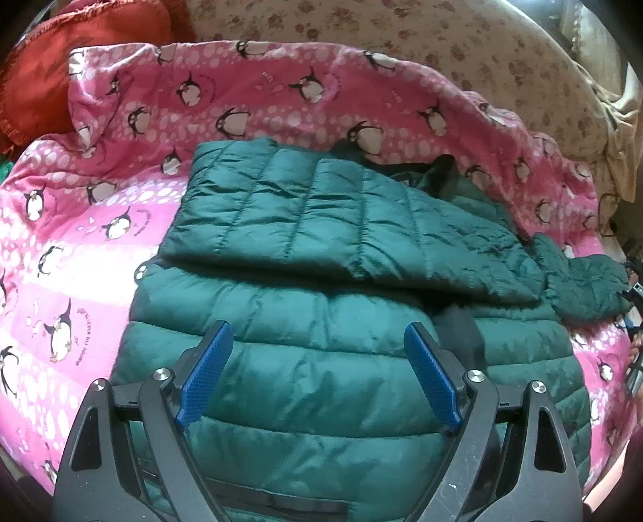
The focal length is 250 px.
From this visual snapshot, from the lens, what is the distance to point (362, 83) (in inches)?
10.68

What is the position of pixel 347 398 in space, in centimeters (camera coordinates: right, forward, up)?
(1.5, 11.4, -7.0)

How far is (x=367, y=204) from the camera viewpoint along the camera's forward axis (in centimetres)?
21.0

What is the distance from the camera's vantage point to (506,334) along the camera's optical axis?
0.529ft

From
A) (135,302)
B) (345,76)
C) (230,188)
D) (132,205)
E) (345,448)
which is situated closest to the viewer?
(345,448)

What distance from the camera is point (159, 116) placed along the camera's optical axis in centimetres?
27.8

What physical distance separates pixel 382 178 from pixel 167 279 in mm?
230

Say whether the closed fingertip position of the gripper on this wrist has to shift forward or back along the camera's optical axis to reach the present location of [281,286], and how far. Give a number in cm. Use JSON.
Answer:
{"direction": "forward", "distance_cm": 2.8}

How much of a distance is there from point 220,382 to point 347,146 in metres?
0.30

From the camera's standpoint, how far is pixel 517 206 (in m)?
0.33

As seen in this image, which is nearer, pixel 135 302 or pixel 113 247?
pixel 135 302

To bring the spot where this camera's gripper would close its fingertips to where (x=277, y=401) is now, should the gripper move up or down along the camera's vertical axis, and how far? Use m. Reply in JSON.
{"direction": "down", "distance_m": 0.036}

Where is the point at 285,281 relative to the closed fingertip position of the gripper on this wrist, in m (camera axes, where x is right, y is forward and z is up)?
(-0.021, 0.030, 0.023)

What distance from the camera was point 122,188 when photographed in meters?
0.26

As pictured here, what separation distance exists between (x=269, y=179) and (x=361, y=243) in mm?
96

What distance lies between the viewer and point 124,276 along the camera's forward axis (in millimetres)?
166

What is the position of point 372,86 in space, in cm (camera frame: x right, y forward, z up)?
(7.5, 27.3, 24.5)

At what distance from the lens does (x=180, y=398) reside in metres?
0.06

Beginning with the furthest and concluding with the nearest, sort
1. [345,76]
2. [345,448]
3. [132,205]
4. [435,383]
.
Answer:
[345,76] > [132,205] > [345,448] > [435,383]

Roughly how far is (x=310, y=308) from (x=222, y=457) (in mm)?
103

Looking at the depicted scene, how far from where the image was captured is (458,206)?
0.29 m

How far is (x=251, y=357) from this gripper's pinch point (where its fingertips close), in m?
0.04

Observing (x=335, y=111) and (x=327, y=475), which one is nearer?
(x=327, y=475)

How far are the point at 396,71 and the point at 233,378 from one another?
0.38 metres

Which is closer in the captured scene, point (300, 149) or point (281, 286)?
point (281, 286)

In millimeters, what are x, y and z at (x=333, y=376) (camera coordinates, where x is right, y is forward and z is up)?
(8, 122, -60)

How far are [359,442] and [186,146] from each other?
0.40 metres
